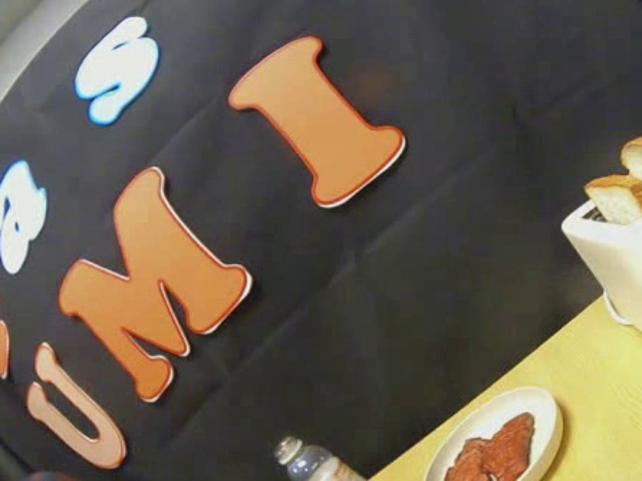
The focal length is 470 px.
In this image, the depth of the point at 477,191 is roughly 614 mm.
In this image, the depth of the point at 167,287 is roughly 740 mm.
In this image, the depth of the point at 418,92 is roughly 626 mm.
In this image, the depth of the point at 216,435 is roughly 762 mm.
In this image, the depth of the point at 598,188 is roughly 314 mm.
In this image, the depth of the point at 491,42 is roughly 594 mm.
